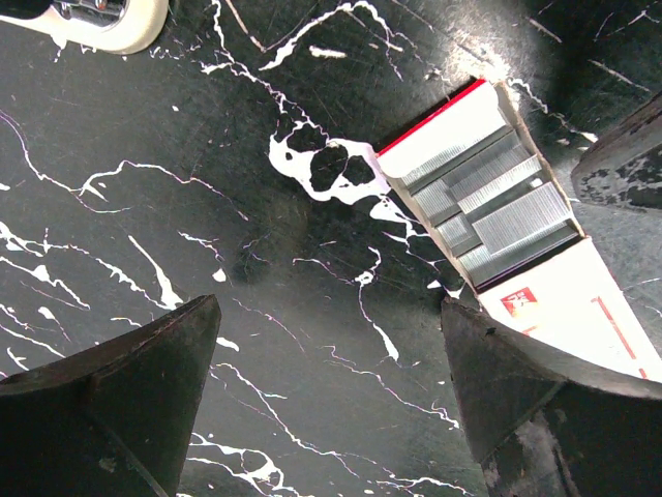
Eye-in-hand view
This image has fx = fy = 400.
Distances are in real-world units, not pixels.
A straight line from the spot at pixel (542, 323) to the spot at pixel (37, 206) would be twenty centimetres long.
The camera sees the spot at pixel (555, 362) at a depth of eight centimetres.
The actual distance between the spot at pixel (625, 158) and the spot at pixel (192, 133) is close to thirteen centimetres.
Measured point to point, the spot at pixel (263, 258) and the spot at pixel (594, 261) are eleven centimetres apart.
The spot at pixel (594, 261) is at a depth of thirteen centimetres.
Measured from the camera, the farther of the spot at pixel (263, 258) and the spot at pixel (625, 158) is the spot at pixel (263, 258).
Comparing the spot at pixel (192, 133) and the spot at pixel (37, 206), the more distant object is the spot at pixel (37, 206).
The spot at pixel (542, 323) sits fourteen centimetres from the camera.
